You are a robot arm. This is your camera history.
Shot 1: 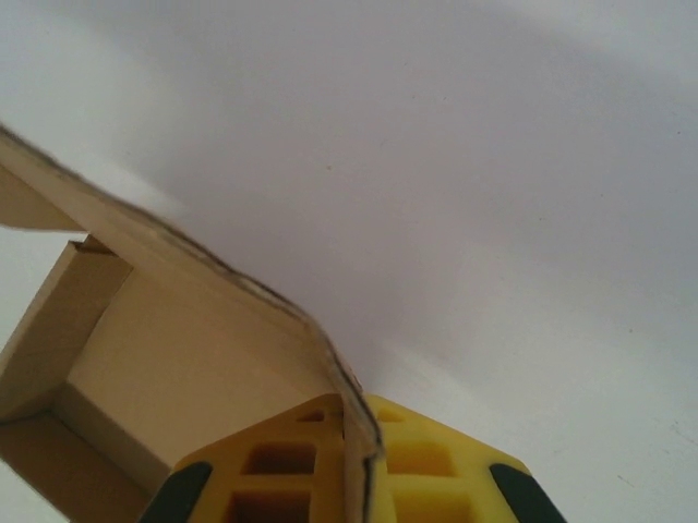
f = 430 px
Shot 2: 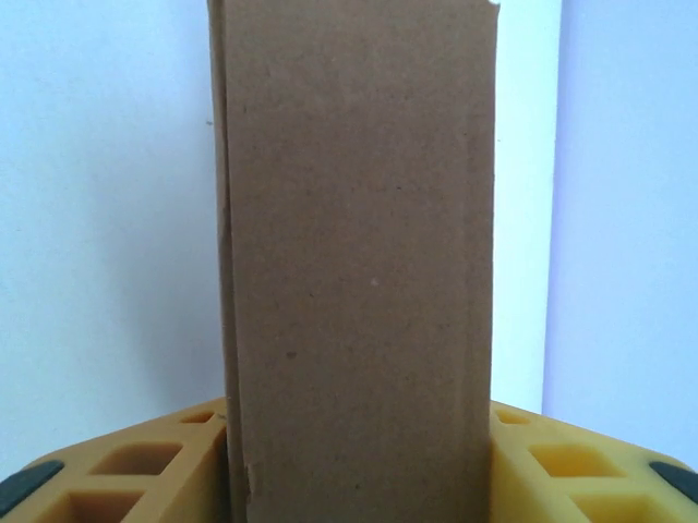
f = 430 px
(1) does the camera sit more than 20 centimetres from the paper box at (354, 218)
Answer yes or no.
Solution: no
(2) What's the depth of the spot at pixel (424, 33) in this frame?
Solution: 6.3 centimetres
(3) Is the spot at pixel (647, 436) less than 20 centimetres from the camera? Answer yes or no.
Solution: no
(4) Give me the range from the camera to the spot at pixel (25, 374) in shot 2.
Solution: 12.5 centimetres
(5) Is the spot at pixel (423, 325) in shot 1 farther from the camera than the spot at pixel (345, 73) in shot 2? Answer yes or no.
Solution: yes
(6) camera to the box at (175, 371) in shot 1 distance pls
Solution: 21.9 centimetres
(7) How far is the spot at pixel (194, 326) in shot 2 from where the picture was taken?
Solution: 16.1 centimetres
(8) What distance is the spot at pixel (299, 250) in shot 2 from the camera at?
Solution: 6.5 centimetres
